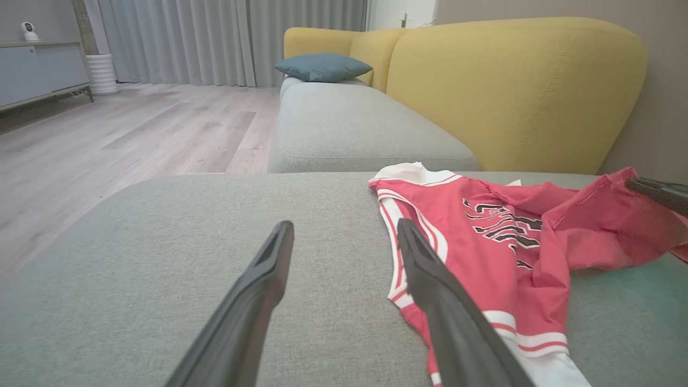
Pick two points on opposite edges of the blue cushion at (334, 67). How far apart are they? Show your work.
Real size ≈ 64.5 cm
Edges: (274, 65), (372, 69)
Apparent size = √((372 - 274)² + (69 - 65)²) = 98 px
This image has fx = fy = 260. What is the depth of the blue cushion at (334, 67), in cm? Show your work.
Distance from the camera = focal length × real size / apparent size = 260 × 64.5 / 98 = 171.1 cm
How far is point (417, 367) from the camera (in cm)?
18.5
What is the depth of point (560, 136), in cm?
61.5
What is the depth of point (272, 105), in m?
2.52
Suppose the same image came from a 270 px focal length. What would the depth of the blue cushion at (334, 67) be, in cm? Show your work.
Distance from the camera = focal length × real size / apparent size = 270 × 64.5 / 98 = 177.7 cm
